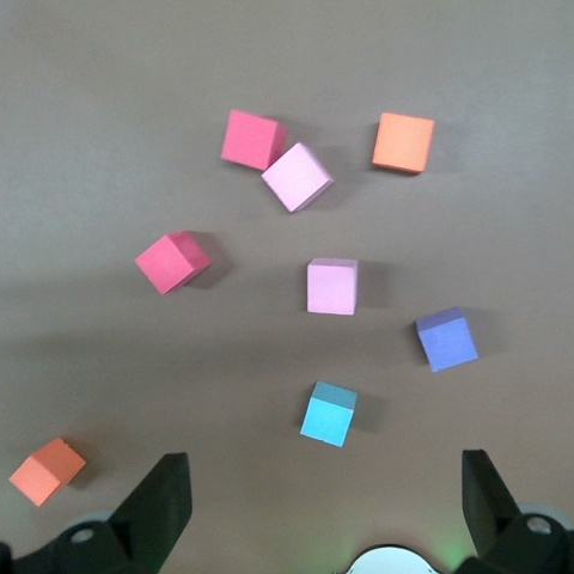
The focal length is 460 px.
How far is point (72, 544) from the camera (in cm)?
9.9
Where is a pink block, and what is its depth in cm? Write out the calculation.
Pixel: (255, 138)
Endpoints: (246, 165), (260, 116)
Span in pixels = sqrt((260 - 246)**2 + (165 - 116)**2) = 51 px
True span ~ 6.2 cm
Distance = focal length * true span / span in pixels = 460 * 6.2 / 51 = 55.9 cm
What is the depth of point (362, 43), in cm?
59.0
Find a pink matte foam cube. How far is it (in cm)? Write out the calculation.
Pixel: (298, 178)
Endpoints: (277, 195), (317, 161)
Span in pixels = sqrt((317 - 277)**2 + (195 - 161)**2) = 52 px
True span ~ 6.6 cm
Distance = focal length * true span / span in pixels = 460 * 6.6 / 52 = 58.4 cm
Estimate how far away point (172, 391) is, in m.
0.711
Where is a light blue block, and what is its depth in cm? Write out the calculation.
Pixel: (329, 413)
Endpoints: (320, 440), (338, 387)
Span in pixels = sqrt((338 - 320)**2 + (440 - 387)**2) = 56 px
True span ~ 7.7 cm
Distance = focal length * true span / span in pixels = 460 * 7.7 / 56 = 63.2 cm
